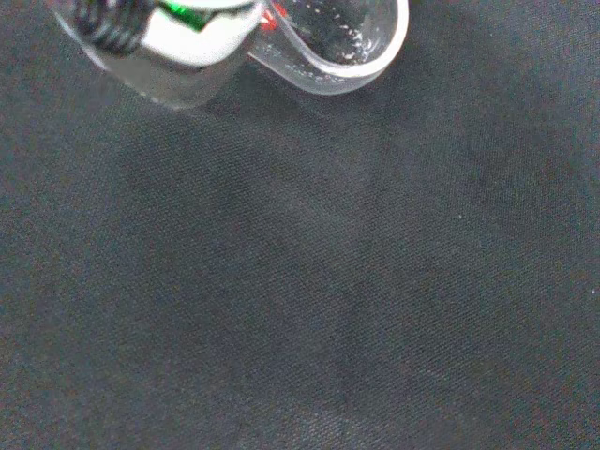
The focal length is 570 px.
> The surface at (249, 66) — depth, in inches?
6.0 inches
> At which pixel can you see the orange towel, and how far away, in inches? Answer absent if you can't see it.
absent
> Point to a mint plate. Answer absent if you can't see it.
absent
